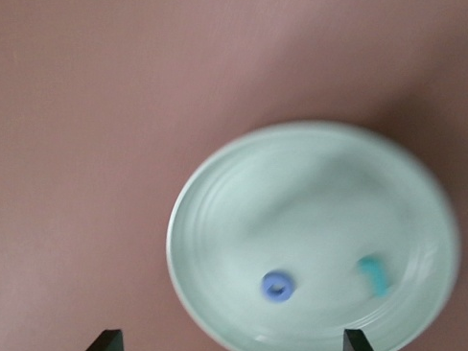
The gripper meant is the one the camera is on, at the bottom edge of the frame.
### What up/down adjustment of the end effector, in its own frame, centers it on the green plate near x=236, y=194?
Up 6 cm

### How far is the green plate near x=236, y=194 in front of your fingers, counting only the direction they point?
Approx. 11 cm

